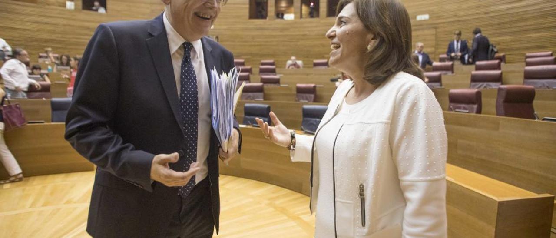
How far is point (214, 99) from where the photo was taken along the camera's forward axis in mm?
1057

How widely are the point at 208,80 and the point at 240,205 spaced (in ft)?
7.61

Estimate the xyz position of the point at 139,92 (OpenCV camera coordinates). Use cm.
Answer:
(-39, -7, 100)

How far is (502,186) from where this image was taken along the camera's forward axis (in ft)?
5.73

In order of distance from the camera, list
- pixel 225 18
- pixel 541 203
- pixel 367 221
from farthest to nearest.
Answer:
1. pixel 225 18
2. pixel 541 203
3. pixel 367 221

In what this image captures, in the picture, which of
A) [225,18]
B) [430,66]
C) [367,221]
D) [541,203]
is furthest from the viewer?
[225,18]

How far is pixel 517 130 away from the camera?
2.75 meters

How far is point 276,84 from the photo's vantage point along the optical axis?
21.7 ft

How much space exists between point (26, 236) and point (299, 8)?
10284mm

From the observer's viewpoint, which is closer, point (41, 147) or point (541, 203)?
point (541, 203)

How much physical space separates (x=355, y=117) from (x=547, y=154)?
2.25 m

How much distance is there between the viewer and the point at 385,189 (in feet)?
3.03

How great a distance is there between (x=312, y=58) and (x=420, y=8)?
3377mm

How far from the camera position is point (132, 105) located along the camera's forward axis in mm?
1001

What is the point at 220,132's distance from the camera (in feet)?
3.52

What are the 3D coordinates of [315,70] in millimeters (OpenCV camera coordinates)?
(805, -1050, 7816)

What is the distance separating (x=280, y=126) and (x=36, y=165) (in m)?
3.98

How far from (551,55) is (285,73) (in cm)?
537

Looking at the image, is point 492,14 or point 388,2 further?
point 492,14

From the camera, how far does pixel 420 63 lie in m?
7.34

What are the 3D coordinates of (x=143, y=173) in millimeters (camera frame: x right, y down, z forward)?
(-337, 136, 901)

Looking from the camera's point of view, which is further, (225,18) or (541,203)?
(225,18)

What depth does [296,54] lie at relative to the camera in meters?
11.5
